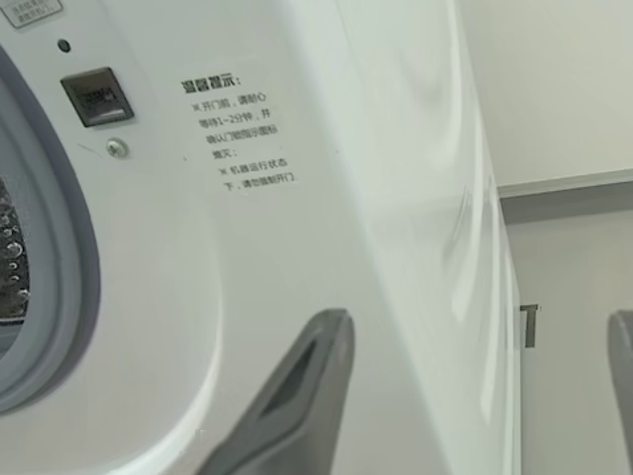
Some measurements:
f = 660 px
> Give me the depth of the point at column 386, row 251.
10.9 inches
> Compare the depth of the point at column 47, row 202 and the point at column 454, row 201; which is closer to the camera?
the point at column 47, row 202
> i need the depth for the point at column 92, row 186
11.9 inches
